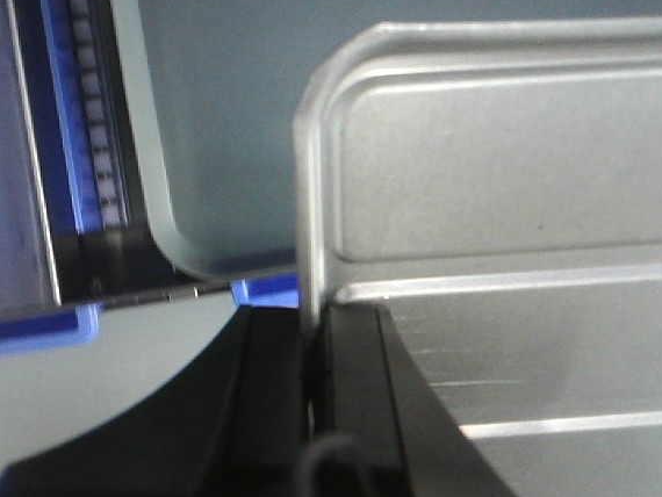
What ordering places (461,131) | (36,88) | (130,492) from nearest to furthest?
(130,492) → (461,131) → (36,88)

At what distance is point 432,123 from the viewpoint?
0.124 m

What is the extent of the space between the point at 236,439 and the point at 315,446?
10 mm

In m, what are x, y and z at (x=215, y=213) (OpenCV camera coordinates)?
(-0.056, -0.017, 0.273)

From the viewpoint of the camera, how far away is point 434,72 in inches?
4.64

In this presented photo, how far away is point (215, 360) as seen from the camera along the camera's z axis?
9.0 centimetres

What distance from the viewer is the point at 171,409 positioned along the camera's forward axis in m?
0.075

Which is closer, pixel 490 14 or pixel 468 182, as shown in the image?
pixel 468 182

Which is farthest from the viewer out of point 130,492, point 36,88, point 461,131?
point 36,88

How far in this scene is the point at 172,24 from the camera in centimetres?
26.6

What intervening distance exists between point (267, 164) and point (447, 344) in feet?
0.521

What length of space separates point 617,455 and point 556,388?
0.037 metres

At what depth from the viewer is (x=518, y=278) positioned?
0.139 m

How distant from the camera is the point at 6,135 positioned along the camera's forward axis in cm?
23.5

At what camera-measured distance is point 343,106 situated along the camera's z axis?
11.8 cm

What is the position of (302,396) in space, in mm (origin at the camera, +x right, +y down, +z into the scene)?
(-4, 22, 86)

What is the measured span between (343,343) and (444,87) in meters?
0.059

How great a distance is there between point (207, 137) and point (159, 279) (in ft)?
0.234

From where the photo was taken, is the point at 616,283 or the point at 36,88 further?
the point at 36,88

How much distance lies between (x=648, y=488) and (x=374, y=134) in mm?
144

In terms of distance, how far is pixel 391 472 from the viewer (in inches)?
2.68

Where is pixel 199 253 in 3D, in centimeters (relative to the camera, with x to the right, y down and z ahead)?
(-6.2, 0.2, 26.6)

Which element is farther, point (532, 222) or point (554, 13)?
point (554, 13)
